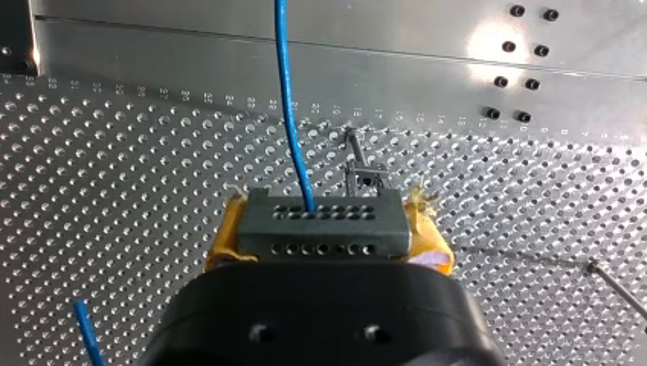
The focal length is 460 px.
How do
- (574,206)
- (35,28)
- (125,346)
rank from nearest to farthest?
1. (35,28)
2. (574,206)
3. (125,346)

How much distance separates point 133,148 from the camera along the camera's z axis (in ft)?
1.45

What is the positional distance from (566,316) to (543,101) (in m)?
0.26

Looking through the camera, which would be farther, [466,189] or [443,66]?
[466,189]

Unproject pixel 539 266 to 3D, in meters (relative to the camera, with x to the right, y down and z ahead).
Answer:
(0.236, 0.084, 0.498)

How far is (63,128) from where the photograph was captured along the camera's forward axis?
43.2 cm

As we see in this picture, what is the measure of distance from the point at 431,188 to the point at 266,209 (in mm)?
365

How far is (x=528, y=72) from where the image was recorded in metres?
0.42

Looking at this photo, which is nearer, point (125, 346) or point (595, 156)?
point (595, 156)

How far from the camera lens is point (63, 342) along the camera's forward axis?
524 millimetres

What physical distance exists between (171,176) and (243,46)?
146 millimetres

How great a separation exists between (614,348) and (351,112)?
0.43 meters

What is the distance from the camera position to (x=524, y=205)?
0.47 m

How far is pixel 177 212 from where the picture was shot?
466 mm

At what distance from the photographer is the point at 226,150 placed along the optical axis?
1.455 ft

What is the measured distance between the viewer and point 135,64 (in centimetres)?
41.2

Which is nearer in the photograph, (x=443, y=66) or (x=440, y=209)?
(x=443, y=66)

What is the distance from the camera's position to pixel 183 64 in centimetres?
41.2

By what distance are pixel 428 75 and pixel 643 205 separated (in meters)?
0.27

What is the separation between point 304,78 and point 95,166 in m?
0.22

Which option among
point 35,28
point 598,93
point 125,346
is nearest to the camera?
point 35,28

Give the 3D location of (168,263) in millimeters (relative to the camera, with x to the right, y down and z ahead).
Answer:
(-163, 79, 488)

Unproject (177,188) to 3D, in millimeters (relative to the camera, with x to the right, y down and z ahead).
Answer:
(-144, 0, 457)
